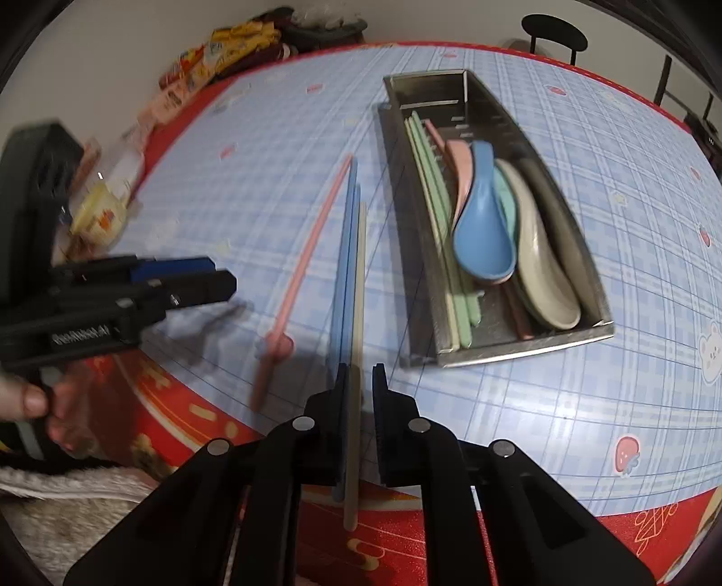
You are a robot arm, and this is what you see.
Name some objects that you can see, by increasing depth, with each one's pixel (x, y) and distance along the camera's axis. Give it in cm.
- beige spoon: [572, 261], 12.5 cm
- beige spoon: [545, 285], 12.9 cm
- blue spoon: [483, 245], 14.1 cm
- green chopstick: [474, 313], 15.1 cm
- blue chopstick: [333, 359], 16.9 cm
- pink spoon: [280, 346], 18.1 cm
- pink spoon: [460, 152], 18.2 cm
- metal cutlery tray: [456, 102], 23.9 cm

